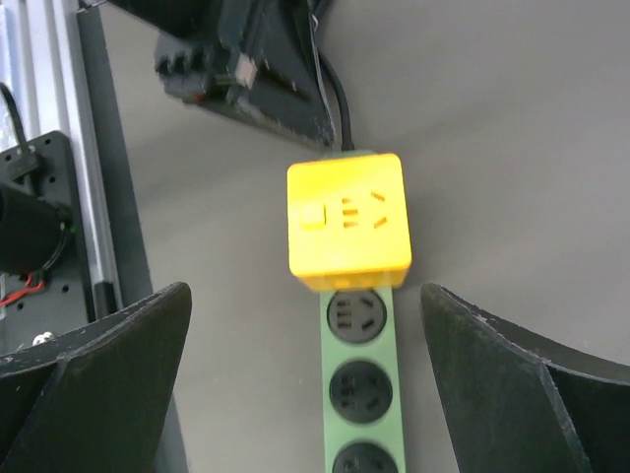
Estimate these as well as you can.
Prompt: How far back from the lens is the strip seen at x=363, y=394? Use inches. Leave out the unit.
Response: 9

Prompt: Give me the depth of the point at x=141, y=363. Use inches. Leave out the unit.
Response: 4

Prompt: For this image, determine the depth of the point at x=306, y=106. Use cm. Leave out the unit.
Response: 21

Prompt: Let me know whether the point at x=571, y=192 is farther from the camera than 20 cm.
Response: yes

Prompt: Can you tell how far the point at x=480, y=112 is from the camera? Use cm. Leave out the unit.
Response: 29

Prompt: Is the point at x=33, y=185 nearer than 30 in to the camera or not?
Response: yes

